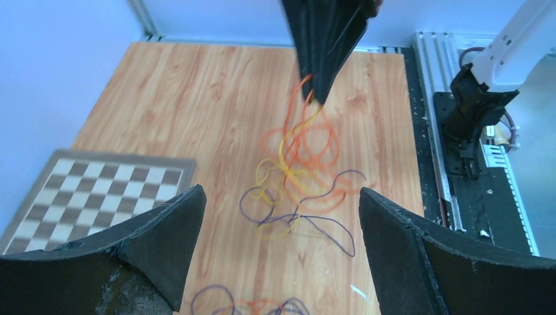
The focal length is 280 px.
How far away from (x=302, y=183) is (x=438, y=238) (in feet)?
1.451

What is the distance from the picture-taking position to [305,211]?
497 mm

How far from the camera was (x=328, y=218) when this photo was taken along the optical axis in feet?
1.606

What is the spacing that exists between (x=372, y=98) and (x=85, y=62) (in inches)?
24.78

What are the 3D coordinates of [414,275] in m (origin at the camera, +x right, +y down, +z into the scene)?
(0.041, 0.036, 0.087)

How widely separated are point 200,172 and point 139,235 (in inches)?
18.77

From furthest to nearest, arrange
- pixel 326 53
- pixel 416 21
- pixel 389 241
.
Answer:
pixel 416 21, pixel 326 53, pixel 389 241

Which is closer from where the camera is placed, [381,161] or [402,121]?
[381,161]

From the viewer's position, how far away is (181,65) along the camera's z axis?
0.699 meters

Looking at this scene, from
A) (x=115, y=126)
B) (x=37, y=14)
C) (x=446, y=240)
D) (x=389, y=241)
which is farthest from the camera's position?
(x=115, y=126)

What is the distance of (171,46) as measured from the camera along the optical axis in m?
0.736

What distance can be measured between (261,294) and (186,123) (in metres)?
0.375

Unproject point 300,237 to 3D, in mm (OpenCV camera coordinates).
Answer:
(29, 130, 474)

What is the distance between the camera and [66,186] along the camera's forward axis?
1.680ft

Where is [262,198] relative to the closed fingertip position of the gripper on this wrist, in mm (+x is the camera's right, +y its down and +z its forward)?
(-36, 52, 364)

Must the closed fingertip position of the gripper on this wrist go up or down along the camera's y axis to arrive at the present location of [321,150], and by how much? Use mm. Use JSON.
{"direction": "up", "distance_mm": 36}

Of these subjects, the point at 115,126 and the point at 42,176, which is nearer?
the point at 42,176

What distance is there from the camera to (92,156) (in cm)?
54.3

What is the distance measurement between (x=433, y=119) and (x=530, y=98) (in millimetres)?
225

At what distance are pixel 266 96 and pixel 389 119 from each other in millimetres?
270

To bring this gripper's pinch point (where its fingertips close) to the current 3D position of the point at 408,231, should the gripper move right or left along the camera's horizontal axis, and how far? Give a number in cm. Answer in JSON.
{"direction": "right", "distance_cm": 4.2}

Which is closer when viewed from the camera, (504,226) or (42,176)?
(504,226)

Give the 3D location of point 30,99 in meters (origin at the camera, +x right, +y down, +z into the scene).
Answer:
(-0.449, -0.108, 0.498)

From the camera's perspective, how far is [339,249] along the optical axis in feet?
1.519

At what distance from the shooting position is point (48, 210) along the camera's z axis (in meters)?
0.489

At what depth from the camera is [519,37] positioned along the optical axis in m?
0.367

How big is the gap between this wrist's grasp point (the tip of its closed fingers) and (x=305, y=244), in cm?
34.4
